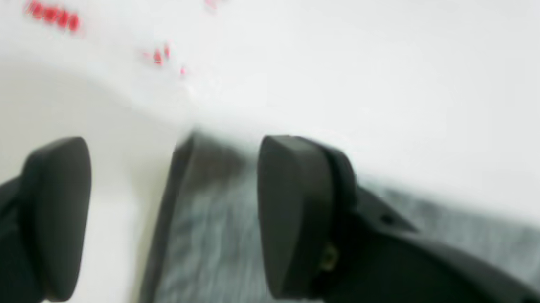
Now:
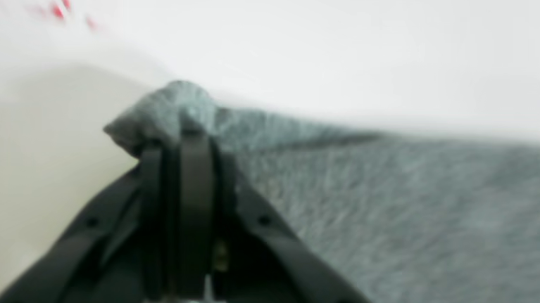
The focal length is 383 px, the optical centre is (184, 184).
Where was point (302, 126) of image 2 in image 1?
hidden
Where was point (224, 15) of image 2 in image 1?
[293, 81]
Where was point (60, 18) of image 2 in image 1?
[158, 64]
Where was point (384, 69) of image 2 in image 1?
[413, 142]
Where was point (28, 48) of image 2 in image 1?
[131, 83]
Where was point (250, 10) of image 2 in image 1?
[314, 81]
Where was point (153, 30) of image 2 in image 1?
[235, 85]
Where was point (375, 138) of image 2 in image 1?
[403, 197]
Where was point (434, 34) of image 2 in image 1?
[454, 120]
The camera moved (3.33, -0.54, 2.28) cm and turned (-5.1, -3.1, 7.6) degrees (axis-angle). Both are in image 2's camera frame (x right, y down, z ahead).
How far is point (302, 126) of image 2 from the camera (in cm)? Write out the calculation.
Same point in image 1: hidden, so can't triangulate
Depth by eye ≈ 12.9 cm
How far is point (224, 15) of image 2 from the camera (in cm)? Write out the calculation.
Same point in image 1: (293, 81)
Lens distortion: small
With the camera's turn undone = (293, 81) rotated by (5.1, 3.1, -7.6) degrees = (302, 26)
Disparity in x = 302 - 224 = 78 px
Pixels from centre = 302 - 184 = 118 px
Depth = (focal length * move right - pixels from centre * move ahead) / disparity = (383 * 3.33 - 118 * 2.28) / 78 = (1275.39 - 269.04) / 78 = 1006.35 / 78 = 12.9 cm
